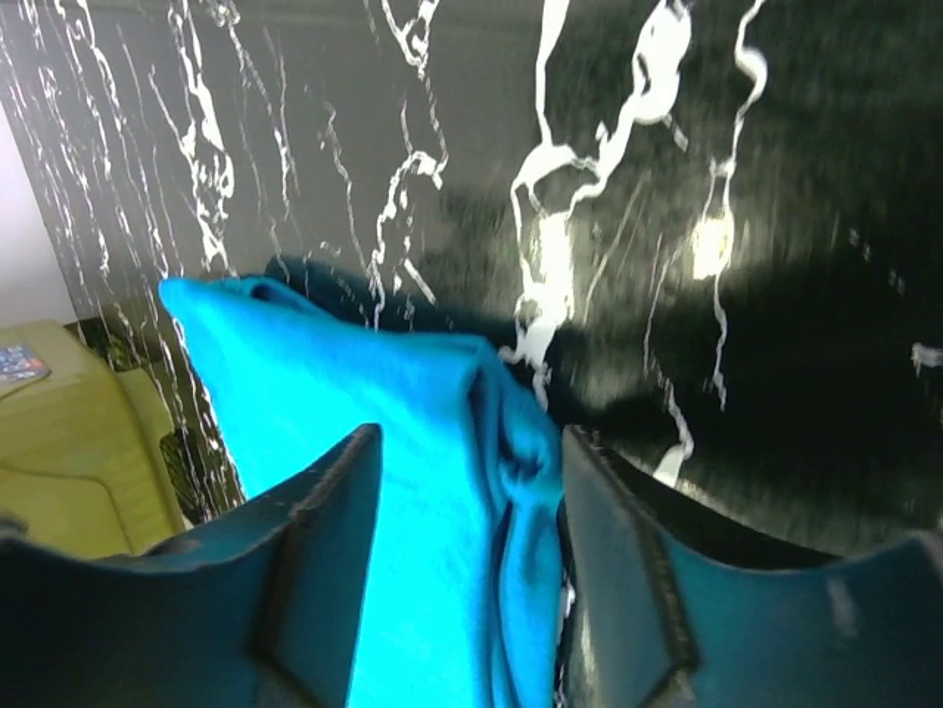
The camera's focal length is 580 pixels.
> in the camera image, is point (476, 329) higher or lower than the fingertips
higher
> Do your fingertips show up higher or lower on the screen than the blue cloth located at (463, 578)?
higher
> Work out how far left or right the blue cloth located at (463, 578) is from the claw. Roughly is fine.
3 millimetres left
